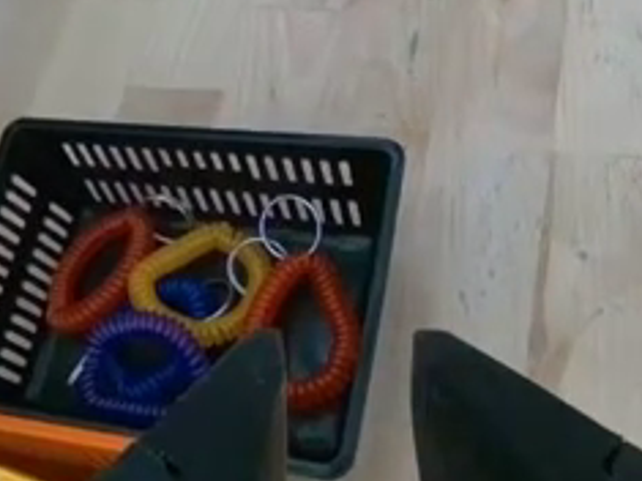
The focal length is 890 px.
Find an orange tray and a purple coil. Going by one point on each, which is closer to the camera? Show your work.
Orange tray: pixel (64, 455), depth ≈ 28.1 cm
Purple coil: pixel (129, 397), depth ≈ 32.1 cm
Depths: 28.1 < 32.1
Closer: orange tray
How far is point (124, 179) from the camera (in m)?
0.348
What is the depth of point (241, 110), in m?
0.384
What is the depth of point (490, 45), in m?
0.367
